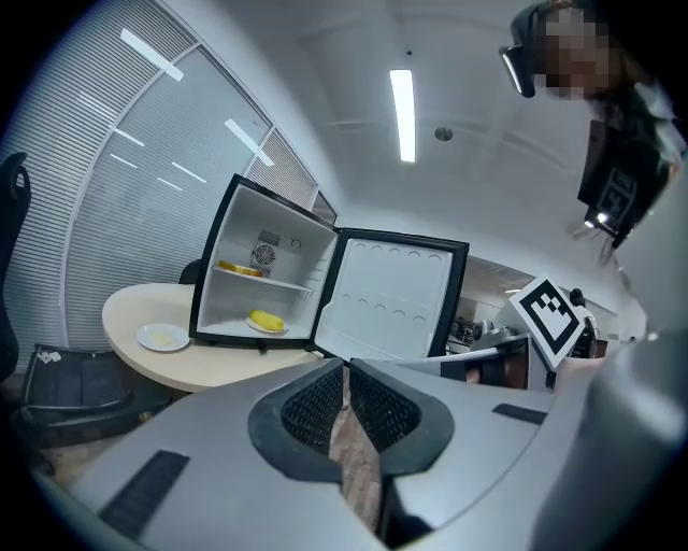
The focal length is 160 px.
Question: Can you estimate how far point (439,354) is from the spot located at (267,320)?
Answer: 0.52 meters

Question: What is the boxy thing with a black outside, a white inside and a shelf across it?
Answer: A mini fridge

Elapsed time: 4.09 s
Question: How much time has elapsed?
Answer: 4.09 s

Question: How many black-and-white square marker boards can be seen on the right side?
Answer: One

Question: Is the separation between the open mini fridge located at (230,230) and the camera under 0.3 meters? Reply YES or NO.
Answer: NO

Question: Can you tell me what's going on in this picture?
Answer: A robot gripper faces an open mini fridge with yellow items inside, standing on a light table beside a white plate in an office-like room.

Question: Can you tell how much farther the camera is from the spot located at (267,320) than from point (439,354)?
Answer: 0.13 meters

